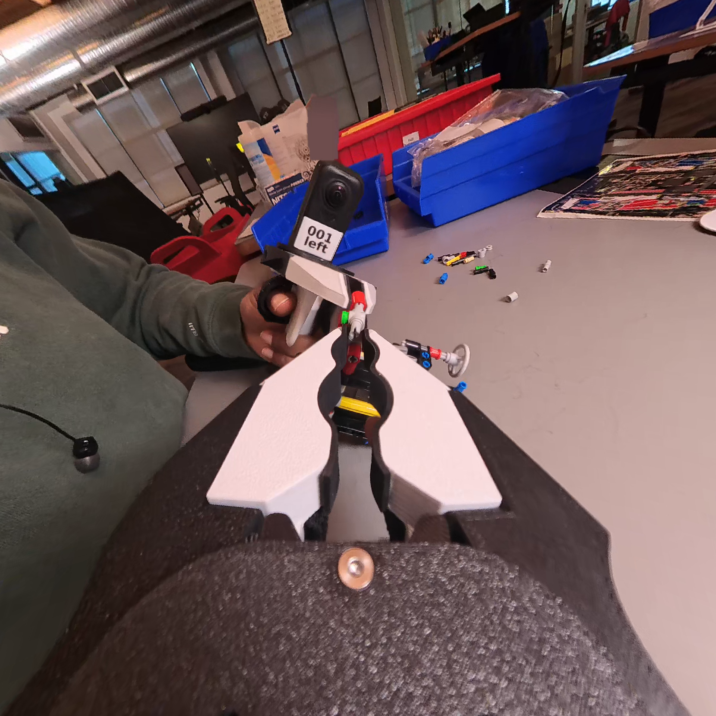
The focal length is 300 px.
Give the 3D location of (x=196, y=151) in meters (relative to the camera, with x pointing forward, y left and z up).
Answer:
(4.487, 2.409, 3.083)

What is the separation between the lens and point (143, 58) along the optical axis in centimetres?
460.1

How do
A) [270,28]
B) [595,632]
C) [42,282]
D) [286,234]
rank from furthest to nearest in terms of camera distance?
1. [270,28]
2. [286,234]
3. [42,282]
4. [595,632]

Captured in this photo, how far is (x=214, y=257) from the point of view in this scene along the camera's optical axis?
876mm

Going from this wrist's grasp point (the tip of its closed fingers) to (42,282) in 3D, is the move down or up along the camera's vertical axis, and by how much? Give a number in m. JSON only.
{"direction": "up", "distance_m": 0.050}

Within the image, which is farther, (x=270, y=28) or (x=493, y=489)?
(x=270, y=28)

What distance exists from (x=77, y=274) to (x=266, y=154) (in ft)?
3.154

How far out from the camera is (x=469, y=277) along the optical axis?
345 mm

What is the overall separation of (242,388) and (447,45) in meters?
4.111

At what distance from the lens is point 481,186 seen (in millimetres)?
460

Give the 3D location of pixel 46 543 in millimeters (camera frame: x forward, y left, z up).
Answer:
(167, 174, -103)

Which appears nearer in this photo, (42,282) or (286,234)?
(42,282)

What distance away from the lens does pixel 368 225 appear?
45.1 centimetres

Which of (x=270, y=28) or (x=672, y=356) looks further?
(x=270, y=28)

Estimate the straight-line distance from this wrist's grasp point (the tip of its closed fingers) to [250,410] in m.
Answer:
0.079

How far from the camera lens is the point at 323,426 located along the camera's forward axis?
0.081m

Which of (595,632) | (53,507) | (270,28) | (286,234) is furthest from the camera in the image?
(270,28)

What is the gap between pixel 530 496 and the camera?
6.4 cm

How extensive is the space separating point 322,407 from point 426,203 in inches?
18.42

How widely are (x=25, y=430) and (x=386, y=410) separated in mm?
234

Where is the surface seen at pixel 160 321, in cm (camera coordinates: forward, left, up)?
(34.8, 22.8, 4.2)

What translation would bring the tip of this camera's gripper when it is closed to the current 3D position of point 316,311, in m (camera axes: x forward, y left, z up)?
(0.094, 0.034, 0.024)

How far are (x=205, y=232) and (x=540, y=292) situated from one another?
50.19 inches

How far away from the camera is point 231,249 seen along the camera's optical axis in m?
0.853

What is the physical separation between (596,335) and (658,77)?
7.095ft

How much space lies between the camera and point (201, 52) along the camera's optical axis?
482.8cm

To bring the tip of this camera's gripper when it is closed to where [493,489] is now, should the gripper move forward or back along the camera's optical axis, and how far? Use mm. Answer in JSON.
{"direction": "back", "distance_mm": 87}
